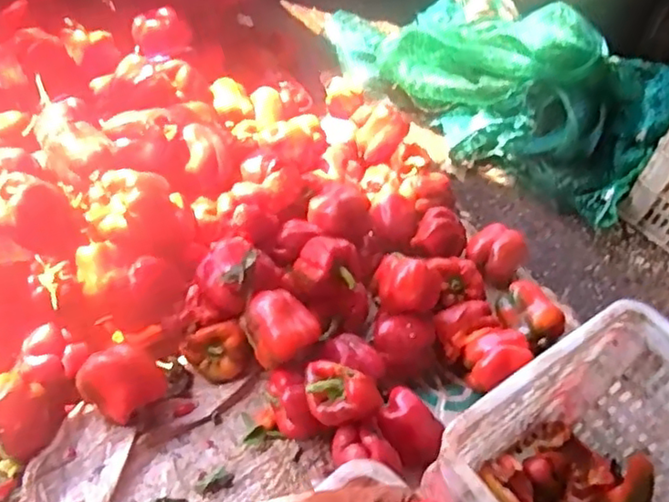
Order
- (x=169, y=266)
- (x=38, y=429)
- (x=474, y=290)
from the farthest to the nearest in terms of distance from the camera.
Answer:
(x=474, y=290), (x=169, y=266), (x=38, y=429)

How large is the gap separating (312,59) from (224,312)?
33.54 inches

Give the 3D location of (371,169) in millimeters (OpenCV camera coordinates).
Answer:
(70, -157, 1234)

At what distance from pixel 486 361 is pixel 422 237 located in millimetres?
245

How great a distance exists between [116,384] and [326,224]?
0.409m

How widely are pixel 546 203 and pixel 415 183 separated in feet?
1.026

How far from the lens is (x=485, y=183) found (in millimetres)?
1351

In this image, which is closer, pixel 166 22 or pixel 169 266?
pixel 169 266

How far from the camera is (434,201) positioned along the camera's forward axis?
1181 millimetres

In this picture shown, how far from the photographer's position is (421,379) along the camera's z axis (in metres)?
1.006

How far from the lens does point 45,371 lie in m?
0.843

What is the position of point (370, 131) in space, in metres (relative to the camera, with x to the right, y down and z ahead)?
(0.068, -0.229, 1.234)

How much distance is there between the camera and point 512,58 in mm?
1337

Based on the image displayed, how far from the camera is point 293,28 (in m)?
1.517

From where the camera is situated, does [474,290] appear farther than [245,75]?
No

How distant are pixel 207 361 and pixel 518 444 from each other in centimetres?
47.6

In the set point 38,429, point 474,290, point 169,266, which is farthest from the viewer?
point 474,290

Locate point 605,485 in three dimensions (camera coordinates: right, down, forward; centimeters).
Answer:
(36.4, 31.5, 88.0)

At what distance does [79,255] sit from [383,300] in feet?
1.455

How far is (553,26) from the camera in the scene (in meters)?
1.367

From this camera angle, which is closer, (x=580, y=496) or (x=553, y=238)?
(x=580, y=496)

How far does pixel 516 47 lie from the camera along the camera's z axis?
4.371 feet

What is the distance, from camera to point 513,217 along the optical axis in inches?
50.87
